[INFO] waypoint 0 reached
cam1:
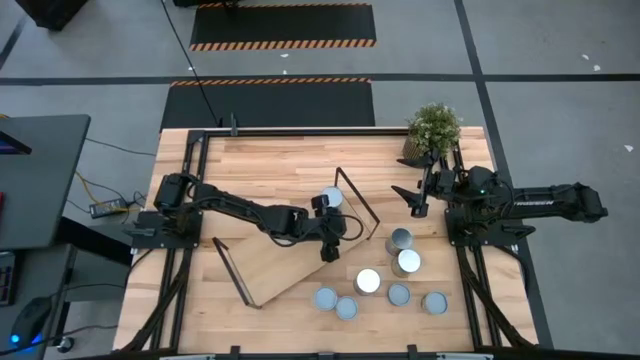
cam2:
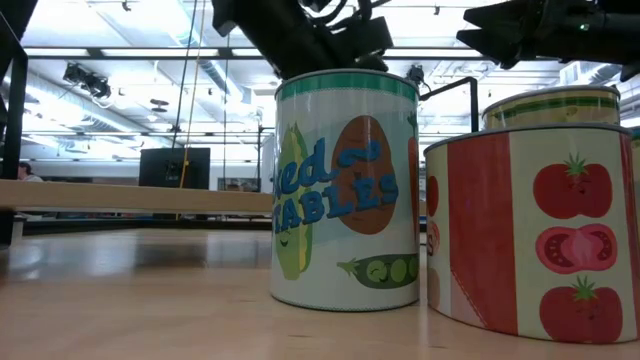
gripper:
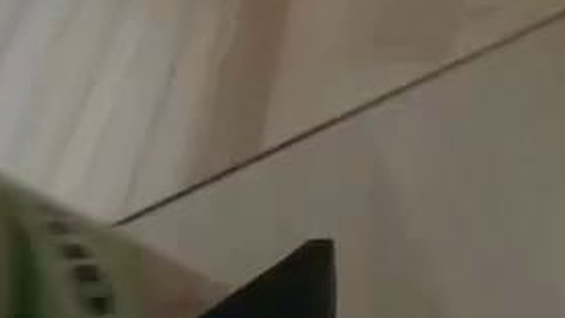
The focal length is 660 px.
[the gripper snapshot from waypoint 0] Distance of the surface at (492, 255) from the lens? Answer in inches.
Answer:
7.8 inches
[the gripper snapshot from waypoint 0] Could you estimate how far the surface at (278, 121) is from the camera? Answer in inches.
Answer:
9.9 inches
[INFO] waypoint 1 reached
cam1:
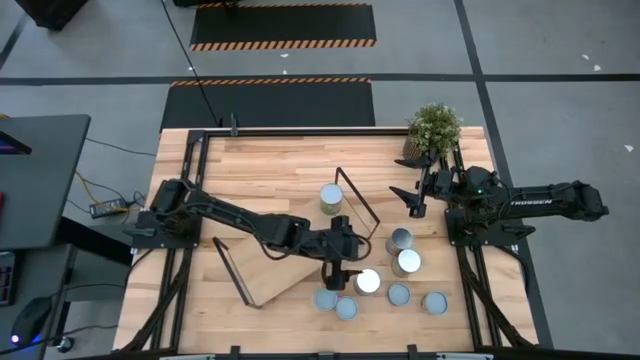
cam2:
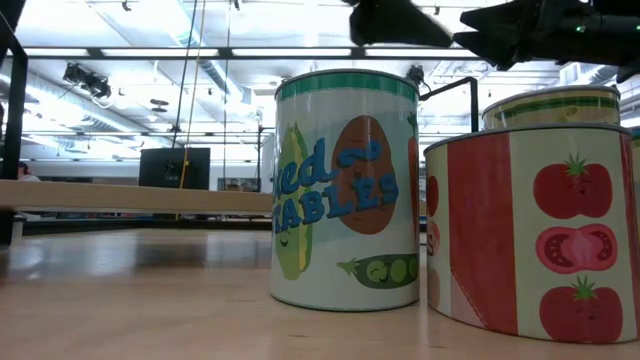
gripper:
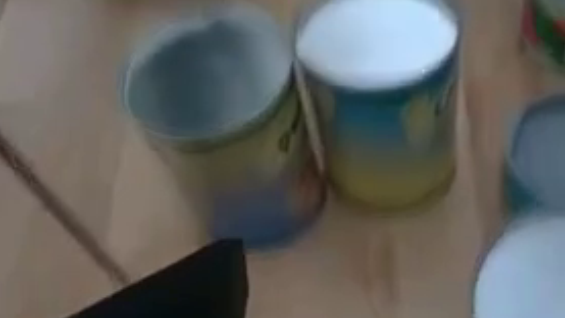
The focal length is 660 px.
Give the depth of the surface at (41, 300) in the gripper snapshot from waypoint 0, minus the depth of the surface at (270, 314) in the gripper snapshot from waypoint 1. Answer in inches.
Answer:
-8.4 inches
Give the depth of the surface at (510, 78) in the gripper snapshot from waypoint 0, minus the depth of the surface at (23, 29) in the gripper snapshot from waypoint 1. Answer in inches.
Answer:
-8.6 inches
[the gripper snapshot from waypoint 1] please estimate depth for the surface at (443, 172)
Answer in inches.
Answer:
12.0 inches
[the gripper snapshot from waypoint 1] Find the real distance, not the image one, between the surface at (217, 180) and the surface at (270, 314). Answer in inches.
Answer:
2.9 inches
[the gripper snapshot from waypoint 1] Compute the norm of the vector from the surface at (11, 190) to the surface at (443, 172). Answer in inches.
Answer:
8.8 inches
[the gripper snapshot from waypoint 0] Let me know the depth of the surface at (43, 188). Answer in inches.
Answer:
11.2 inches
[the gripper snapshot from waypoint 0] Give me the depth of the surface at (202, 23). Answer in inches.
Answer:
11.3 inches
